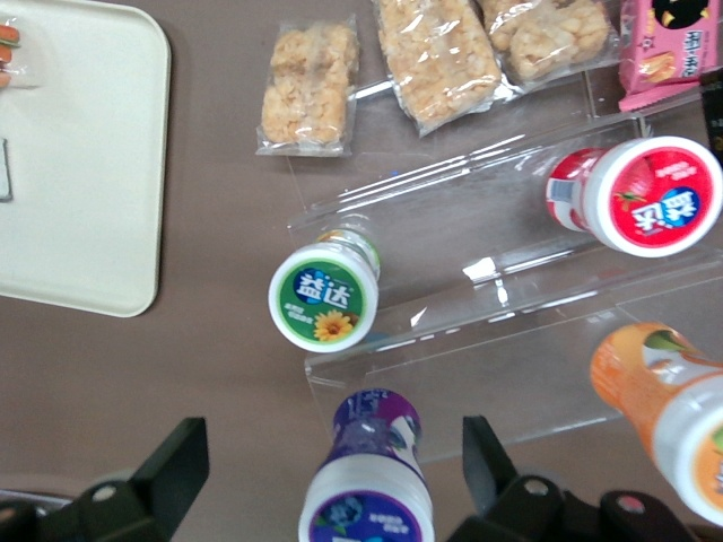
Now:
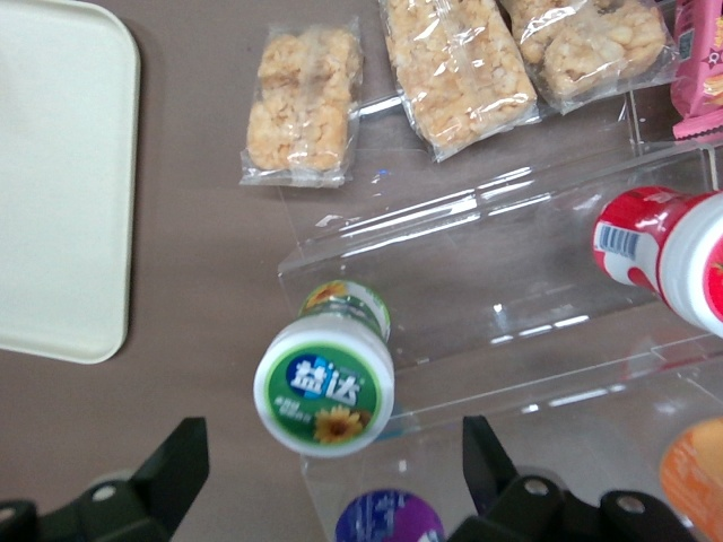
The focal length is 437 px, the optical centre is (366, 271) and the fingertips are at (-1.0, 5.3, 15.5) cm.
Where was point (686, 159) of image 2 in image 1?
[622, 126]
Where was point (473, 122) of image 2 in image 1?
[450, 100]
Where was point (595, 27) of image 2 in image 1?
[551, 19]
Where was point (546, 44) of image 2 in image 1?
[511, 34]
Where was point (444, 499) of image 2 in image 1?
[420, 397]
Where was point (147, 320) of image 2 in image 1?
[175, 280]
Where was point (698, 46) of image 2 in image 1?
[635, 34]
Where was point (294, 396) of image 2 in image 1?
[299, 303]
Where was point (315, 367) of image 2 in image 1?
[315, 279]
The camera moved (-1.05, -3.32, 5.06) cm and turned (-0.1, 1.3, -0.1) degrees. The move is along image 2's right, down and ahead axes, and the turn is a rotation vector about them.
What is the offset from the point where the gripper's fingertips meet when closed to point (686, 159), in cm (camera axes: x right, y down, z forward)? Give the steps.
In image 1: (622, 126)
Lens distortion: small
Corrected for the turn = (622, 126) rotated by (0.1, -1.3, 0.1) degrees = (609, 127)
Disparity in x = 609 − 686 = -77 px
Pixels from centre = 609 − 366 = 243 px
Depth = (focal length × move right − pixels from centre × move ahead) / disparity = (437 × (-1.05) − 243 × 5.06) / (-77) = (-458.85 − 1229.58) / (-77) = -1688.43 / (-77) = 21.9 cm
Right of the camera ≈ 16.3 cm
Down from the camera ≈ -5.7 cm
From the fingertips = (right, down, depth) − fingertips = (16.3, -5.7, 21.9) − (-1.0, 5.3, 15.5) = (17.3, -11.0, 6.4) cm
If I closed now, would that point be between the fingertips? no
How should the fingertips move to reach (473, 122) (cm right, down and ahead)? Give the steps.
In image 1: (450, 100)
Lens distortion: small
Corrected for the turn = (450, 100) rotated by (0.1, -1.3, 0.1) degrees = (440, 100)
Disparity in x = 440 − 473 = -33 px
Pixels from centre = 440 − 366 = 74 px
Depth = (focal length × move right − pixels from centre × move ahead) / disparity = (437 × (-1.05) − 74 × 5.06) / (-33) = (-458.85 − 374.44) / (-33) = -833.29 / (-33) = 25.3 cm
Right of the camera = (x − centre x) × depth / focal length = (473 − 366) × 25.3 / 437 = 6.2 cm
Down from the camera = (y − centre y) × depth / focal length = (122 − 271) × 25.3 / 437 = -8.6 cm
From the fingertips = (right, down, depth) − fingertips = (6.2, -8.6, 25.3) − (-1.0, 5.3, 15.5) = (7.2, -13.9, 9.8) cm
If I closed now, would that point be between the fingertips? no
